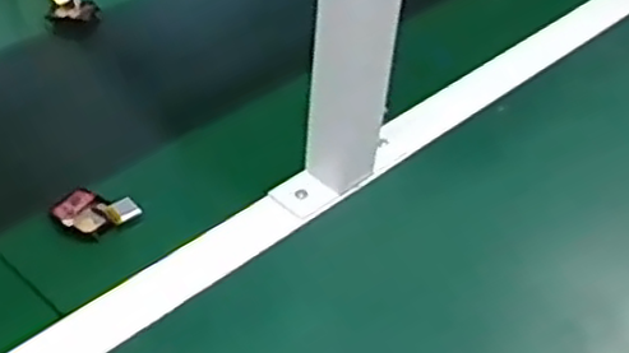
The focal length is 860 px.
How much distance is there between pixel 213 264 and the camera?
592 mm

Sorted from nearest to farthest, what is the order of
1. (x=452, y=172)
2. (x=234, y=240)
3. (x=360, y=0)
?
(x=360, y=0) < (x=234, y=240) < (x=452, y=172)

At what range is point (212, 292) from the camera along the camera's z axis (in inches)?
22.39

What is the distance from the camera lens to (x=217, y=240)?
614mm

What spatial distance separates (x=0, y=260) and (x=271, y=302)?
19.3 cm

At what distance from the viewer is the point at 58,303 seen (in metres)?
0.58

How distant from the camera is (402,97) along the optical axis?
8.007 ft

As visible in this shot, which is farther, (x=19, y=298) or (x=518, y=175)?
(x=518, y=175)

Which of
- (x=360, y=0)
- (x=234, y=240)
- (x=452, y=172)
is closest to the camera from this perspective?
(x=360, y=0)

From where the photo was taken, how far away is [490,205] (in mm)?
656

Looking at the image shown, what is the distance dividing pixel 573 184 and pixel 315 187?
0.21m

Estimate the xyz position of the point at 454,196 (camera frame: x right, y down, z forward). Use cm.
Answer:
(10.5, 1.6, 65.1)

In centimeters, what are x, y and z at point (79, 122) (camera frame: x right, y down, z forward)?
(-18.9, -4.3, 68.6)

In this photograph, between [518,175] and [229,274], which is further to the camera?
[518,175]

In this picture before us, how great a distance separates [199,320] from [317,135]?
166mm

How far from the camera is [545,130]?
2.450 ft

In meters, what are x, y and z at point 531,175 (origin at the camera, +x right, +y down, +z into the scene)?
(0.171, -0.001, 0.686)

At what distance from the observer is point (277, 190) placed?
25.70 inches

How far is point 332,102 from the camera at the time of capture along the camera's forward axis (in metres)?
0.61

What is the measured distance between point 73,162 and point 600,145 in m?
0.44

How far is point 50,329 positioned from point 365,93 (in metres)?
0.27

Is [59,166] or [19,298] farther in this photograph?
[59,166]

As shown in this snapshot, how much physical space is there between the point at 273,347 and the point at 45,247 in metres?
0.18
